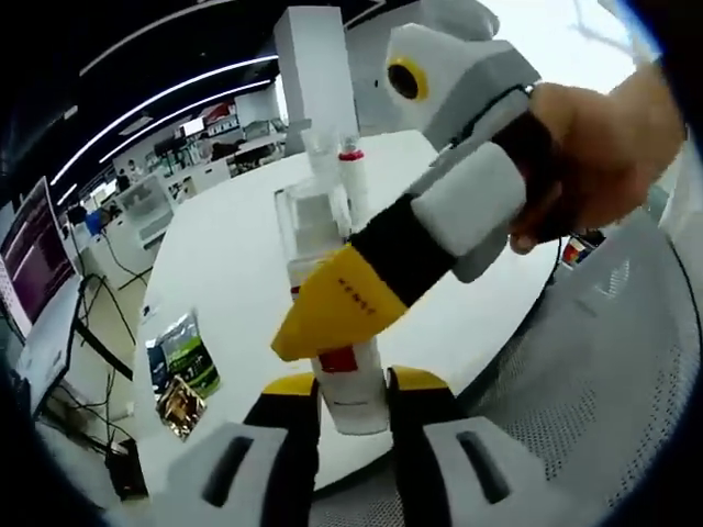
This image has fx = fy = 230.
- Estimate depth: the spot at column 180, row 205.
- Looks like 822 mm.
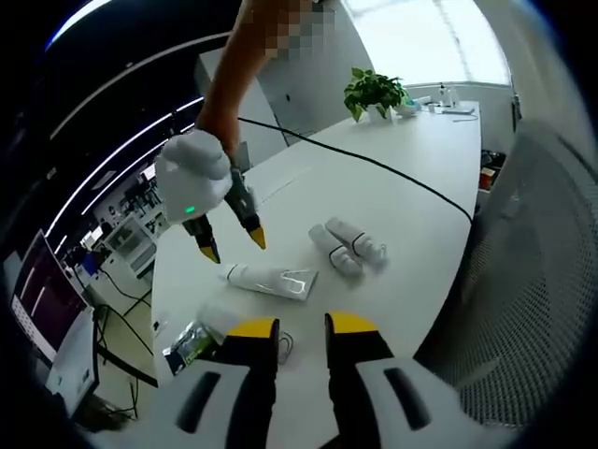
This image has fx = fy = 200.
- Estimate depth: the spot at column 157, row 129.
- Looks like 3588 mm.
